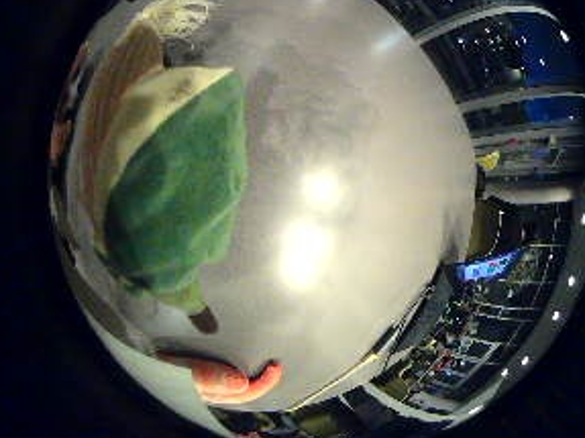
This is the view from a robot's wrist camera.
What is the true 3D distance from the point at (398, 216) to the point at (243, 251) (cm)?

18.7

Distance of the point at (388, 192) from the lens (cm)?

15.9

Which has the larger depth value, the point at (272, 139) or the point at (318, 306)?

point at (318, 306)

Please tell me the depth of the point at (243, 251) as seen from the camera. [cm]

11.7

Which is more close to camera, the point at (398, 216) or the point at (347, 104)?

point at (347, 104)

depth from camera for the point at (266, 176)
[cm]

11.1

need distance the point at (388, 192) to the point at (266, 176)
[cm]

14.4

